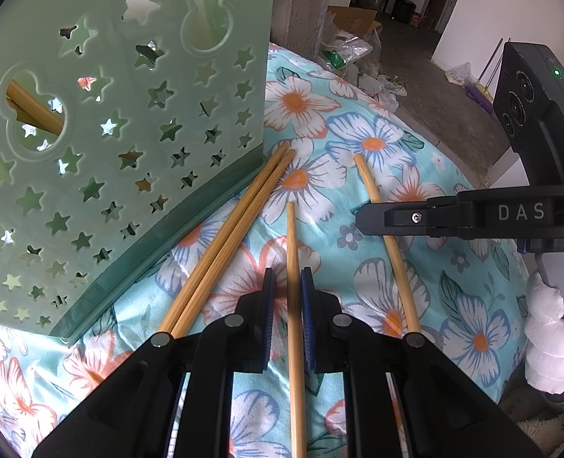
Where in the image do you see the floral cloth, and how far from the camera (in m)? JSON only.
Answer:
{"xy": [369, 141], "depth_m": 0.167}

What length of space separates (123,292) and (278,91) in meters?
0.184

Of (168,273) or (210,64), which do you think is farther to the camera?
(168,273)

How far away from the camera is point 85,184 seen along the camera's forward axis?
6.2cm

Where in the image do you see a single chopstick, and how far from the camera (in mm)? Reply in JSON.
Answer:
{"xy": [293, 242], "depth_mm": 131}

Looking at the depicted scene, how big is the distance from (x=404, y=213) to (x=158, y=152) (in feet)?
0.391

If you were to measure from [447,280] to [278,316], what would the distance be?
4.44 inches

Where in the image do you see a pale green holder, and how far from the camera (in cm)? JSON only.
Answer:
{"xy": [123, 133], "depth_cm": 6.2}

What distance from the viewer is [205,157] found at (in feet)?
0.354

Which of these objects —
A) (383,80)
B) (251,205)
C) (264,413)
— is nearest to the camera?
(264,413)

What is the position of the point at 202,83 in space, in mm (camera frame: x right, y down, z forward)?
(-30, -54, 74)

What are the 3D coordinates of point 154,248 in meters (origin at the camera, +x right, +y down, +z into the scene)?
(-0.070, 0.011, 0.118)

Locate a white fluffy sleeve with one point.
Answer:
(552, 343)

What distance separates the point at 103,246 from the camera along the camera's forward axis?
87 millimetres

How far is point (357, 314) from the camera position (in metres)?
0.119

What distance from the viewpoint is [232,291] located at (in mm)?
118

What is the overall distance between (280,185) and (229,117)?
0.059 meters

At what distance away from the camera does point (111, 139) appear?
0.060 metres

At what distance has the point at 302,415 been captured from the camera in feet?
0.295

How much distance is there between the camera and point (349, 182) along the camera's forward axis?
15.3 cm

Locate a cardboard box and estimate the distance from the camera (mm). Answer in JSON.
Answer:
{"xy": [349, 20], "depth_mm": 700}

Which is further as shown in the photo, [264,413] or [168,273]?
[168,273]
